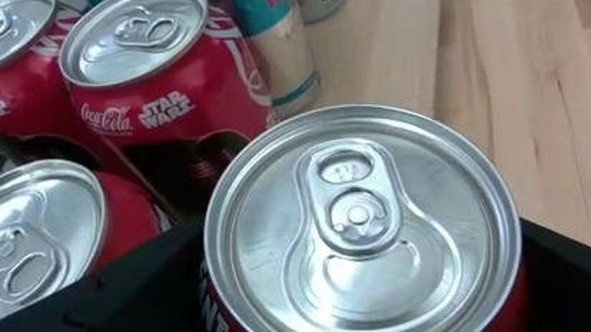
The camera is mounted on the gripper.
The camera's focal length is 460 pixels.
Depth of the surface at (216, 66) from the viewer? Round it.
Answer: Estimated at 6 in.
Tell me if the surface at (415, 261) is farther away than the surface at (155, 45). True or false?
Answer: false
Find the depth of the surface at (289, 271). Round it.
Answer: The depth is 4 in.
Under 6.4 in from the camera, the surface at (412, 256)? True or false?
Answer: true
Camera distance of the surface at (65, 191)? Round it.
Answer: I'd say 5 in.
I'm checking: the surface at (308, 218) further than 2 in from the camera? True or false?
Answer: true
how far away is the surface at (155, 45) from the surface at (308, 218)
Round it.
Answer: Just about 4 in.
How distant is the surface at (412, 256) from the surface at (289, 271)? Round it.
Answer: It comes to 1 in.
